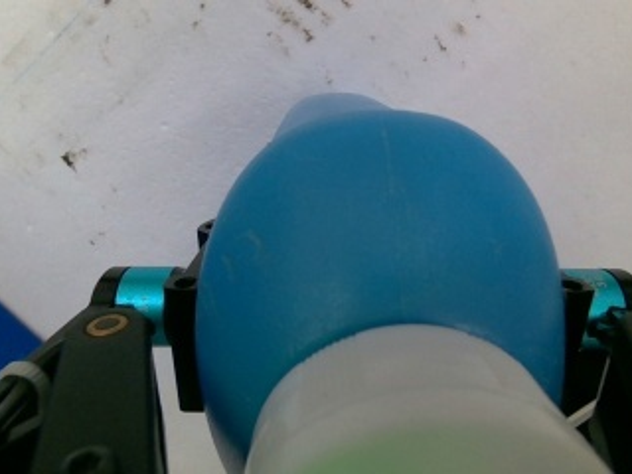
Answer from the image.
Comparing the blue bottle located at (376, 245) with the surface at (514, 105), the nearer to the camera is the blue bottle located at (376, 245).
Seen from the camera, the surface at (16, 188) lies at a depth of 21.5 centimetres.
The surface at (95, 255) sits 22.6 centimetres from the camera.
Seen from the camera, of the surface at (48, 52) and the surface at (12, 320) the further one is the surface at (12, 320).
